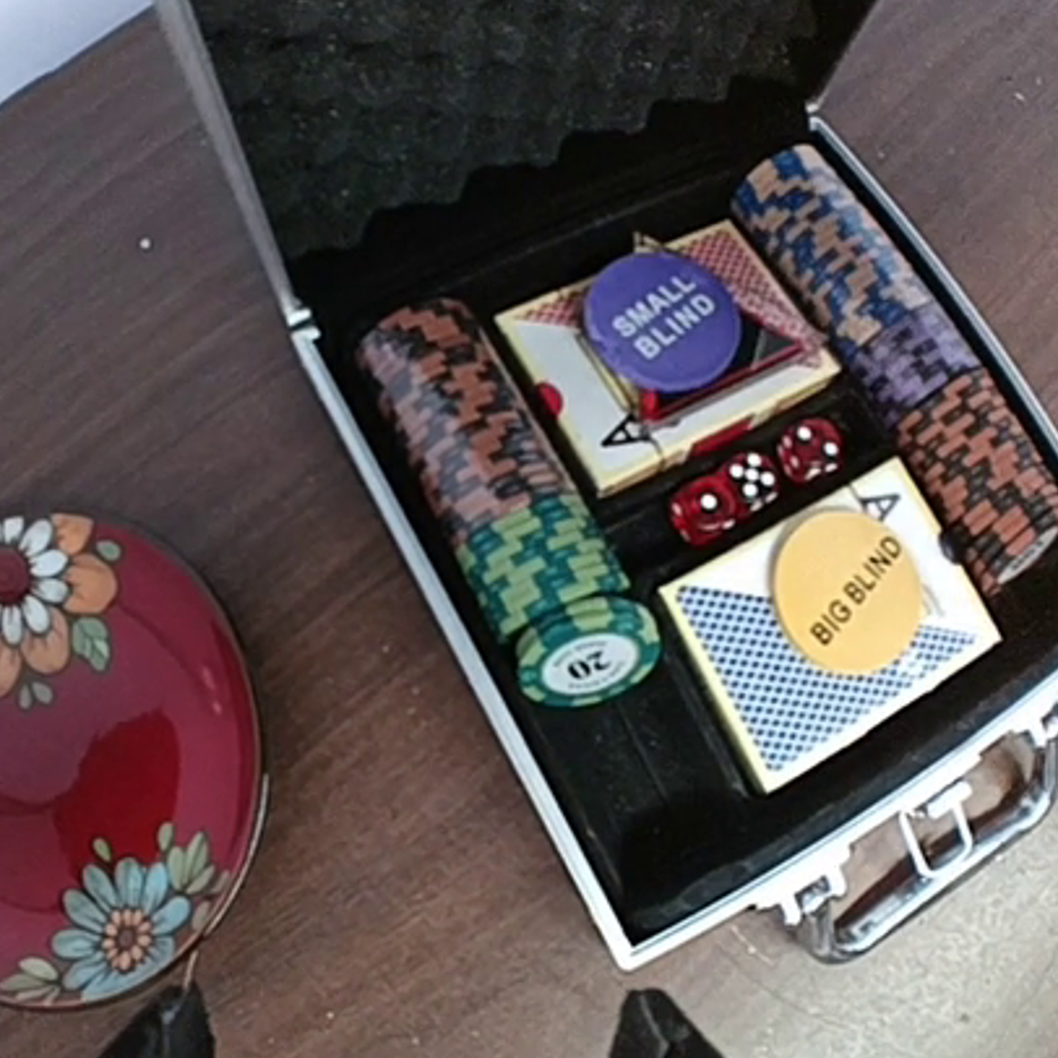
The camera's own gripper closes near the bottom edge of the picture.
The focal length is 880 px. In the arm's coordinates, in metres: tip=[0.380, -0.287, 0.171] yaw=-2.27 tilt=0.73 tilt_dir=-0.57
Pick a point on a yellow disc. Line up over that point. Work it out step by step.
Yellow disc: at (843, 574)
Going straight down, the gripper lands at: (465, 919)
Offset right in the image ≈ 0.109 m
Offset up in the image ≈ 0.092 m
Image right, in the arm's axes = (cos(yaw), sin(yaw)) = (cos(-2.27), sin(-2.27)) = (-0.644, -0.765)
Image up, in the arm's axes = (-sin(yaw), cos(yaw)) = (0.765, -0.644)
Move = offset right × image right + offset up × image up = 0.109 × (-0.644, -0.765) + 0.092 × (0.765, -0.644) = (0.000, -0.143) m
Target = tip + move = (0.380, -0.287) + (0.000, -0.143) = (0.380, -0.430) m
Distance to move = √(0.000² + (-0.143)²) = 0.143 m
Lined up before the move (within 0.02 m)? 0.143 ≥ 0.02, so no
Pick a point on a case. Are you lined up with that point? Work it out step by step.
Case: at (449, 113)
Going straight down, the gripper lands at: (465, 919)
Offset right in the image ≈ 0.003 m
Offset up in the image ≈ 0.200 m
Image right, in the arm's axes = (cos(yaw), sin(yaw)) = (cos(-2.27), sin(-2.27)) = (-0.644, -0.765)
Image up, in the arm's axes = (-sin(yaw), cos(yaw)) = (0.765, -0.644)
Move = offset right × image right + offset up × image up = 0.003 × (-0.644, -0.765) + 0.200 × (0.765, -0.644) = (0.151, -0.131) m
Target = tip + move = (0.380, -0.287) + (0.151, -0.131) = (0.531, -0.418) m
Distance to move = √(0.151² + (-0.131)²) = 0.200 m
Lined up (within 0.02 m)? 0.200 ≥ 0.02, so no
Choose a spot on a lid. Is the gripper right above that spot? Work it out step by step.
Lid: at (50, 757)
Going straight down, the gripper lands at: (465, 919)
Offset right in the image ≈ -0.129 m
Offset up in the image ≈ 0.044 m
Image right, in the arm's axes = (cos(yaw), sin(yaw)) = (cos(-2.27), sin(-2.27)) = (-0.644, -0.765)
Image up, in the arm's axes = (-sin(yaw), cos(yaw)) = (0.765, -0.644)
Move = offset right × image right + offset up × image up = -0.129 × (-0.644, -0.765) + 0.044 × (0.765, -0.644) = (0.117, 0.070) m
Target = tip + move = (0.380, -0.287) + (0.117, 0.070) = (0.497, -0.217) m
Distance to move = √(0.117² + 0.070²) = 0.136 m
Lined up (within 0.02 m)? 0.136 ≥ 0.02, so no
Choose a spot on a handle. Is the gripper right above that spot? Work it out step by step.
Handle: at (837, 934)
Going straight down, the gripper lands at: (465, 919)
Offset right in the image ≈ 0.111 m
Offset up in the image ≈ -0.010 m
Image right, in the arm's axes = (cos(yaw), sin(yaw)) = (cos(-2.27), sin(-2.27)) = (-0.644, -0.765)
Image up, in the arm's axes = (-sin(yaw), cos(yaw)) = (0.765, -0.644)
Move = offset right × image right + offset up × image up = 0.111 × (-0.644, -0.765) + (-0.010) × (0.765, -0.644) = (-0.079, -0.078) m
Target = tip + move = (0.380, -0.287) + (-0.079, -0.078) = (0.301, -0.365) m
Distance to move = √((-0.079)² + (-0.078)²) = 0.111 m
Lined up (within 0.02 m)? 0.111 ≥ 0.02, so no
